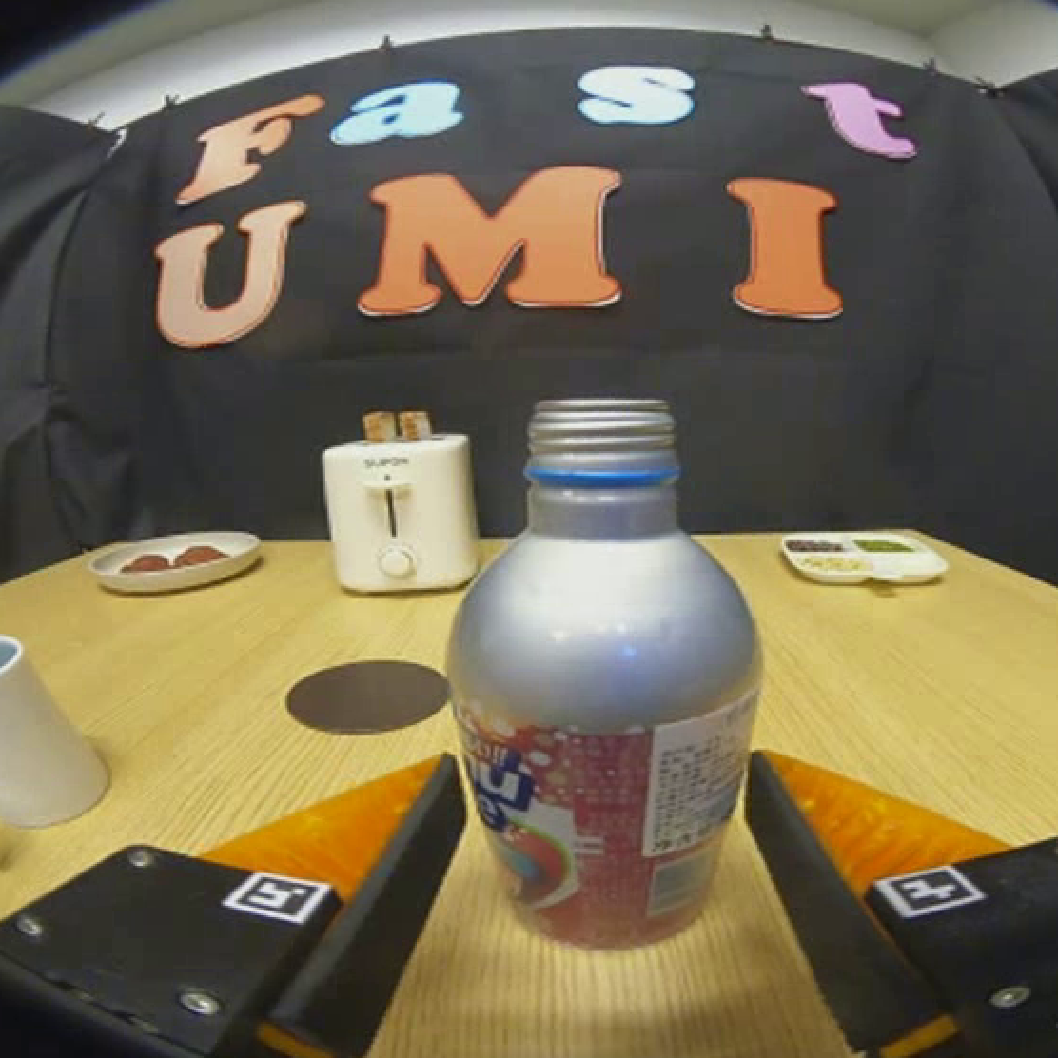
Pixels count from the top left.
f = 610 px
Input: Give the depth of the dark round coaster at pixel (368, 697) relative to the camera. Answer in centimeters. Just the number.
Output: 34.7
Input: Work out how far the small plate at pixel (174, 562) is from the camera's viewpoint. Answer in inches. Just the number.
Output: 22.9
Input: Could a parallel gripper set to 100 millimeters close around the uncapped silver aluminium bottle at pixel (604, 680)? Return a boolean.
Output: true
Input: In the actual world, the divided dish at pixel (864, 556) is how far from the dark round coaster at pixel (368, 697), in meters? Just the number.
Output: 0.498
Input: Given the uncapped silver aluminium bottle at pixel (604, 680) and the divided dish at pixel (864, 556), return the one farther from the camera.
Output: divided dish
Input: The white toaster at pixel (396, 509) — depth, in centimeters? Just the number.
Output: 53.8
